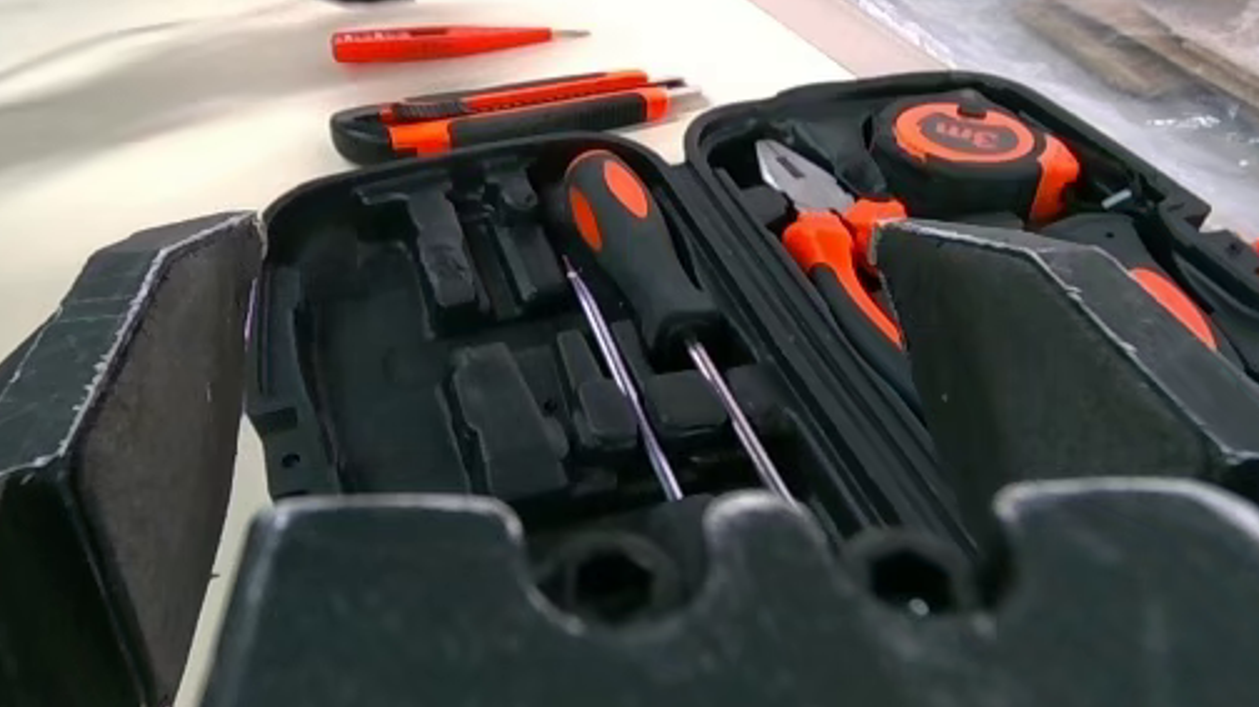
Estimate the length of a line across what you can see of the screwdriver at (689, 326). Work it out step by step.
Physical size ≈ 2.1 cm
Edge pixels: (653, 348), (715, 311)
Size in pixels = √((715 - 653)² + (348 - 311)²) = 72 px
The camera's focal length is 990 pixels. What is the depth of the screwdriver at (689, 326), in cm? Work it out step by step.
Depth = focal length · physical size / size in pixels = 990 · 2.1 / 72 = 28.9 cm
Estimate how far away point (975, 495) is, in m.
0.08
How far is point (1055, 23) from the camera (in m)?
0.45
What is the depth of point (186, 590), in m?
0.07
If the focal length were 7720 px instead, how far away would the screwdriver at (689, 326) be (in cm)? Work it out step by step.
Depth = focal length · physical size / size in pixels = 7720 · 2.1 / 72 = 225.2 cm
